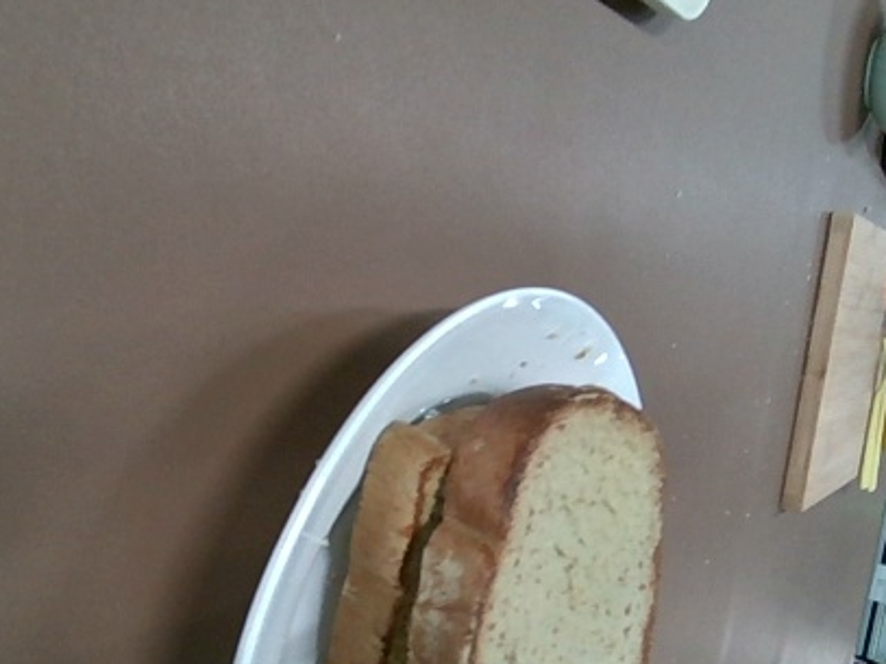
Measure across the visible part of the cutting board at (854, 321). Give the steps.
True size ≈ 23.2 cm
Opposite edges: (826, 495), (871, 223)
Size in pixels = √((871 − 826)² + (495 − 223)²) = 276 px
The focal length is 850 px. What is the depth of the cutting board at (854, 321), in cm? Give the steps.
Distance from the camera = focal length × true size / size in pixels = 850 × 23.2 / 276 = 71.4 cm
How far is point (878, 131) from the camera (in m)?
0.722
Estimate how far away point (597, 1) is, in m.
0.304
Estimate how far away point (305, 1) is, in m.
0.197
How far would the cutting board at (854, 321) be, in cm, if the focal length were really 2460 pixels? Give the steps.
Distance from the camera = focal length × true size / size in pixels = 2460 × 23.2 / 276 = 206.8 cm
